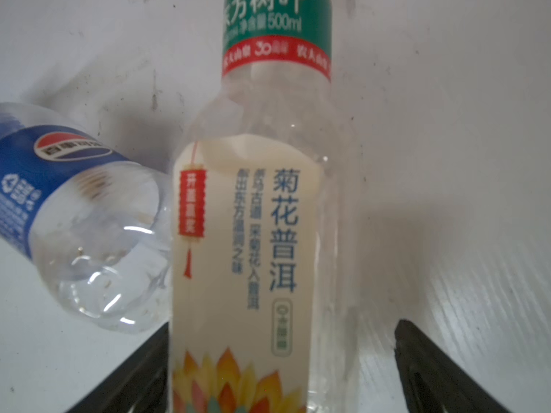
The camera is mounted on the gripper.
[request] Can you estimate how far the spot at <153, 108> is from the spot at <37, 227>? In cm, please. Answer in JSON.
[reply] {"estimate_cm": 8.6}
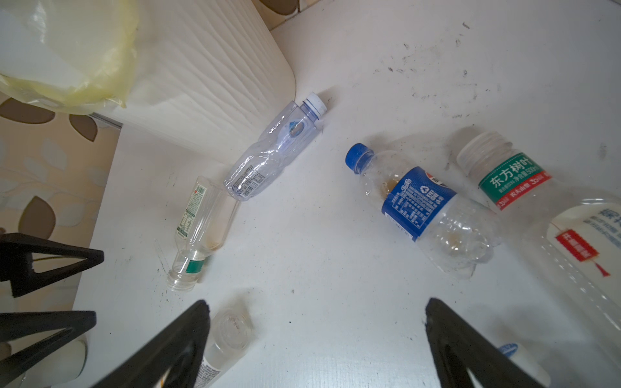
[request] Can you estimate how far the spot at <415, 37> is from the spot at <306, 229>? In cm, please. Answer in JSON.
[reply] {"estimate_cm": 29.8}
